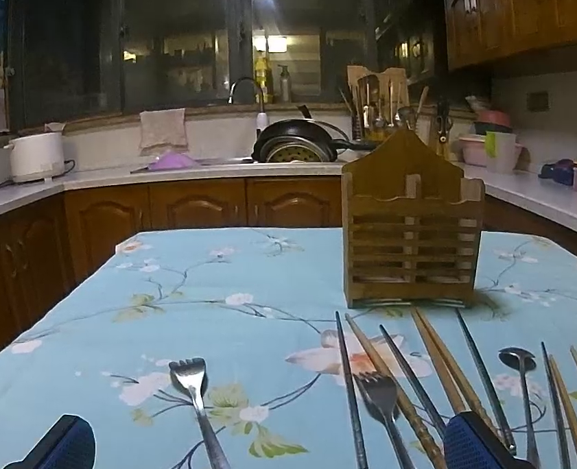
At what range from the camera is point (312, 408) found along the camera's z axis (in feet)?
0.880

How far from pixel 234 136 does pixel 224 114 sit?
0.375 ft

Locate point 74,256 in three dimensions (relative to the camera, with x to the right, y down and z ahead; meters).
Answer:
(-0.840, 0.068, 1.518)

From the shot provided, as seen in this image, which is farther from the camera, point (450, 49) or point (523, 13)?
point (450, 49)

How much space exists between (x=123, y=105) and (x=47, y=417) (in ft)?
6.962

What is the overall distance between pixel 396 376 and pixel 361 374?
0.028 meters

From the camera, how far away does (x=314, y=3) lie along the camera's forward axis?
6.486ft

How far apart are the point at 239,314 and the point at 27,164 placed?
5.409 feet

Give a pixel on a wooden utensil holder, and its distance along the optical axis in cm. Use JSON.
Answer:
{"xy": [412, 226], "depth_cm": 41.3}

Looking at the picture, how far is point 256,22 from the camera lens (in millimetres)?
1996

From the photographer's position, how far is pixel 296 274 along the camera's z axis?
1.739ft

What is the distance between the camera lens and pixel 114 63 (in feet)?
6.639

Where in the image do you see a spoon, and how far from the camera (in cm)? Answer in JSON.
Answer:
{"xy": [525, 394], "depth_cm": 26.7}

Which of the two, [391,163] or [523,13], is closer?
[391,163]

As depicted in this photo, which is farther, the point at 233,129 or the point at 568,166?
the point at 233,129

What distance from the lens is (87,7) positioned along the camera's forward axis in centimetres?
194.0

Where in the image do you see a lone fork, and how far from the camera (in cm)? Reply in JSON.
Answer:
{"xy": [212, 442], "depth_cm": 23.3}

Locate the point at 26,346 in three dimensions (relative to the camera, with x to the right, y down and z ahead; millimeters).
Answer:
(-247, 99, 334)

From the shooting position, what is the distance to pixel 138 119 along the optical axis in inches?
76.84

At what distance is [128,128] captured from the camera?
1.958 m
